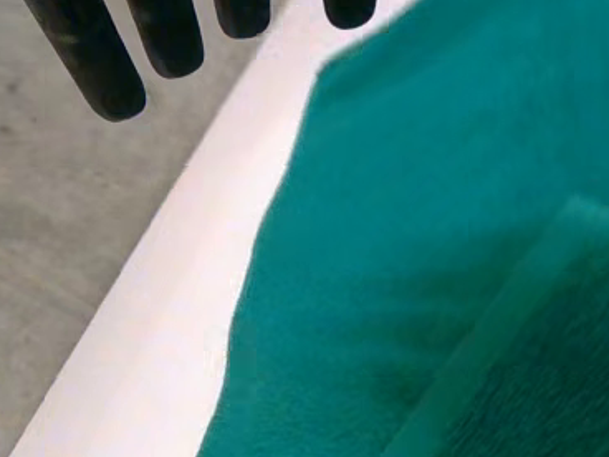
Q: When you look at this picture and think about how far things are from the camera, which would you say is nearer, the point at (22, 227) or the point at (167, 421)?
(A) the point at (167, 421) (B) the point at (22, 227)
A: A
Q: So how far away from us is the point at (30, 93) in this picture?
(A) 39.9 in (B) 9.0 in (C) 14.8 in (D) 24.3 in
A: D
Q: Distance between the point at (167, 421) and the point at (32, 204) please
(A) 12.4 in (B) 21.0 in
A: A
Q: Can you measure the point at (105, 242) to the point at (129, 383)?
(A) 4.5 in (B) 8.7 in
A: B
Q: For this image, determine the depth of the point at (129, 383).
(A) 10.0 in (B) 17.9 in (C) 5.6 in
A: B
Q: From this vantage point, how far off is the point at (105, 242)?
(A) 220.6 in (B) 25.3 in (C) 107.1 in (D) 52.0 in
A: B
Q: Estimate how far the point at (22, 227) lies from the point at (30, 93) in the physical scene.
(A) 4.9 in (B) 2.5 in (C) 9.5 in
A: A
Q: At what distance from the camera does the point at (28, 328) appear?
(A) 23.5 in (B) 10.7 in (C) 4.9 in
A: A
